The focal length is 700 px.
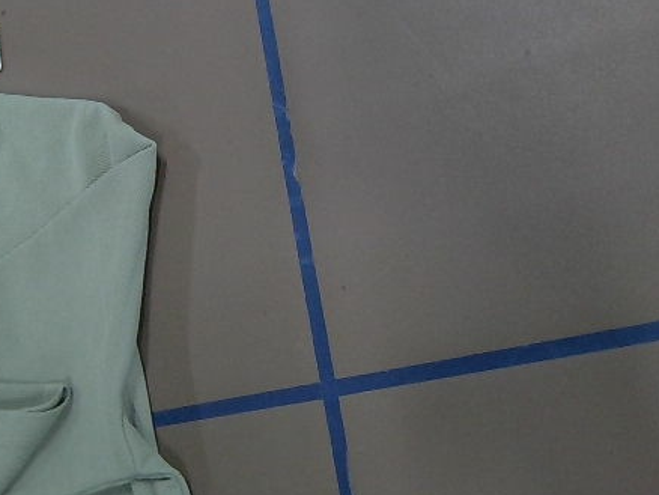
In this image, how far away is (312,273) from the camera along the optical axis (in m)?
0.429

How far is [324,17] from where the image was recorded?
17.31 inches

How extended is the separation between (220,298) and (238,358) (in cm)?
4.0

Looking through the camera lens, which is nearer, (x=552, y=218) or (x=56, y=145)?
(x=552, y=218)

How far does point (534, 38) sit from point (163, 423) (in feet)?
1.083

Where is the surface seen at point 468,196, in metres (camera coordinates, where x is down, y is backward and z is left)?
(-0.030, -0.399, -0.080)

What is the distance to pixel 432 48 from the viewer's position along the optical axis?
413 mm

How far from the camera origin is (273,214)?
441 millimetres

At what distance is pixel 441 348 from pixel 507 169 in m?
0.109

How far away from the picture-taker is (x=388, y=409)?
1.332ft

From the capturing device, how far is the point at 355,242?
421 millimetres

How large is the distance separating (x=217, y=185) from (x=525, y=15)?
0.218 m

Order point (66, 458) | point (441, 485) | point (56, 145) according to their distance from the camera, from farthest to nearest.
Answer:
point (56, 145)
point (66, 458)
point (441, 485)

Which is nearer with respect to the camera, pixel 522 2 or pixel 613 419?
pixel 613 419

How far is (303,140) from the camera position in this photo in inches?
17.24

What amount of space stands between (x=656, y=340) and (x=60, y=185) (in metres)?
0.397

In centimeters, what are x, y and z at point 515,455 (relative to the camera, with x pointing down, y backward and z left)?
(11.2, -38.0, -10.0)

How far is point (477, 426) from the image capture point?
0.388 meters

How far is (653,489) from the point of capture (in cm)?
35.5

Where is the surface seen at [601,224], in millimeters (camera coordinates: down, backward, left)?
(-12, -373, -146)

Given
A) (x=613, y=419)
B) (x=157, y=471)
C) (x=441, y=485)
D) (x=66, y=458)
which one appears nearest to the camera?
(x=613, y=419)

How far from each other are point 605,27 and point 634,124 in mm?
57
